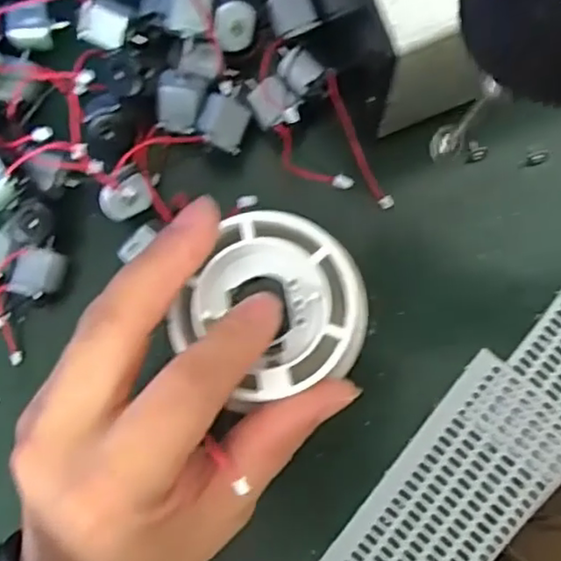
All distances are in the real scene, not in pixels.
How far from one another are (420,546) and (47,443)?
0.521 ft

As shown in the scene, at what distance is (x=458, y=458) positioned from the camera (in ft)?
0.830

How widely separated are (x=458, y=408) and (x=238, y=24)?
0.179 meters

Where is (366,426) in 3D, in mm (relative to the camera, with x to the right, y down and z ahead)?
(47, 79, 340)

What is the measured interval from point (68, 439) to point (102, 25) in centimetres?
18.5

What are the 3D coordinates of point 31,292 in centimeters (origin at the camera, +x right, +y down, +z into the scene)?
(-10.0, 0.5, 25.3)

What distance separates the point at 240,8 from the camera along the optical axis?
261mm

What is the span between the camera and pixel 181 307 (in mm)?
184

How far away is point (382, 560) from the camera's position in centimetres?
24.8

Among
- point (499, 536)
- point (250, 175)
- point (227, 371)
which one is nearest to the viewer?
point (227, 371)

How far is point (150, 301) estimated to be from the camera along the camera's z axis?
0.169 meters

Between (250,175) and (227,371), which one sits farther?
(250,175)

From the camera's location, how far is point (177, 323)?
0.182 metres

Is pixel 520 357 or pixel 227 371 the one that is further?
pixel 520 357

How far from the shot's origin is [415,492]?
25.2 centimetres

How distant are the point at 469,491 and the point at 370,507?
0.040 m

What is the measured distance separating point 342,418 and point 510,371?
0.107 meters

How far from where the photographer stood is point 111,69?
9.98 inches

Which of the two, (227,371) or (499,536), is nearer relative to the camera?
(227,371)

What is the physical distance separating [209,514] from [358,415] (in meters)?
0.174

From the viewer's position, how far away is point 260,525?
1.072ft

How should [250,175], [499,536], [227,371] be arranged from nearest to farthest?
1. [227,371]
2. [499,536]
3. [250,175]

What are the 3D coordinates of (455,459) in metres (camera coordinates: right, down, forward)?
(0.070, 0.072, 0.253)
